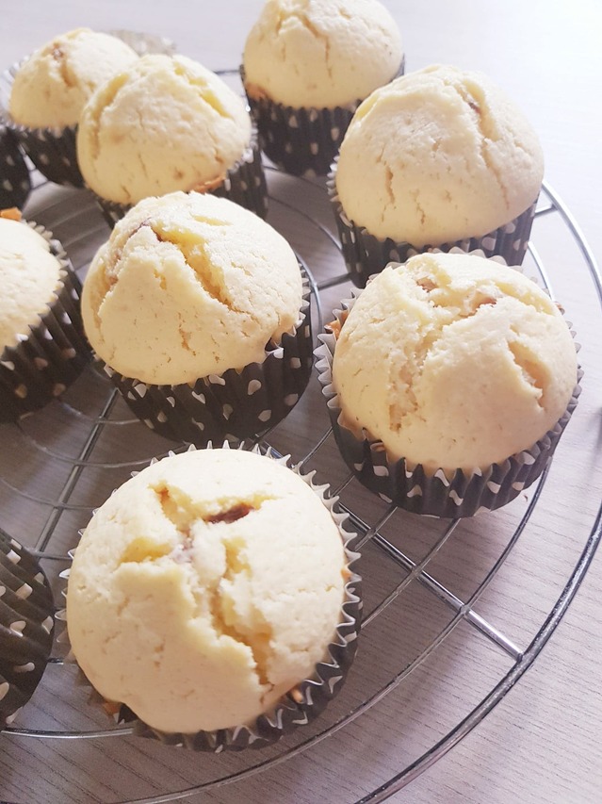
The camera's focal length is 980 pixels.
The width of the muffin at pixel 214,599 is 6.8 cm.
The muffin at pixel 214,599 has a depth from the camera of 22.0 cm.
